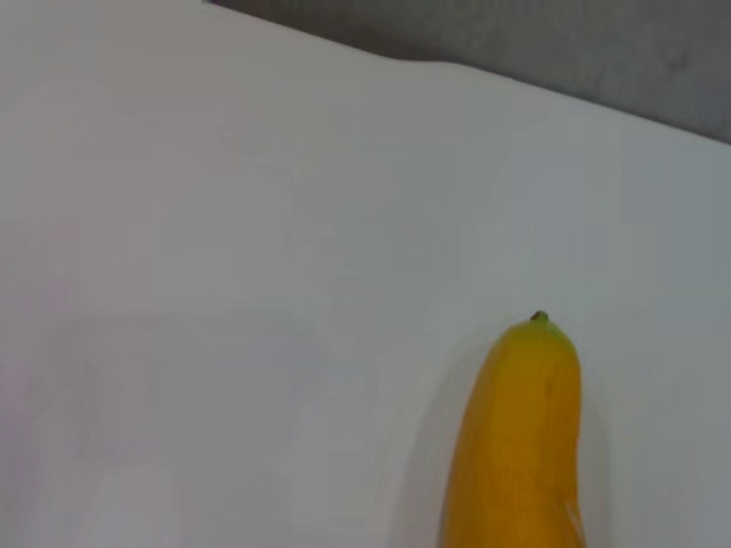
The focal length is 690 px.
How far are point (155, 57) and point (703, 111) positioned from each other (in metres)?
0.361

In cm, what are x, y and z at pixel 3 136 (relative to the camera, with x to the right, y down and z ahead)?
(-18.6, -7.0, 35.2)

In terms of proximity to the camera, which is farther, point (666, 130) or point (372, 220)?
point (666, 130)

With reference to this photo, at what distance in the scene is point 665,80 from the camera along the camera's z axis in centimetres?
47.0

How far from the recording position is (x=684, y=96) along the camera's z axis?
0.473 m

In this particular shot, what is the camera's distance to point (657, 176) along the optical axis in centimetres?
45.3

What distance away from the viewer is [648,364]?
14.08 inches

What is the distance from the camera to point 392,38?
0.518 meters

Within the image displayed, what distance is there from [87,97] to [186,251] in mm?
116

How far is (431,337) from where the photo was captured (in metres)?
0.335

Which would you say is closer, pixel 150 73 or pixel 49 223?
pixel 49 223

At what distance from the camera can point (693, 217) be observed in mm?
440

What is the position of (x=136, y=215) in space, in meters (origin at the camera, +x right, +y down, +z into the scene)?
(-0.117, -0.030, 0.343)

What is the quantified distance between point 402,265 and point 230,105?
0.476 ft

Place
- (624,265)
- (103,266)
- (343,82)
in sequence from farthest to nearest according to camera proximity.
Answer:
(343,82), (624,265), (103,266)

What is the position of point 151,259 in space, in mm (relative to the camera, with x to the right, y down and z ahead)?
(-106, -8, 333)

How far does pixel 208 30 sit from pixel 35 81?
0.396 ft

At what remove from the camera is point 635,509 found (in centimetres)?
31.1

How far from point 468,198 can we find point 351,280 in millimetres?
95

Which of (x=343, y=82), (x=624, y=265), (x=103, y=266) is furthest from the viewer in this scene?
(x=343, y=82)

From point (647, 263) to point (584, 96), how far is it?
15.2 cm

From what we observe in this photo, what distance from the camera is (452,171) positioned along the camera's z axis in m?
0.408

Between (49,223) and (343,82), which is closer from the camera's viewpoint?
(49,223)
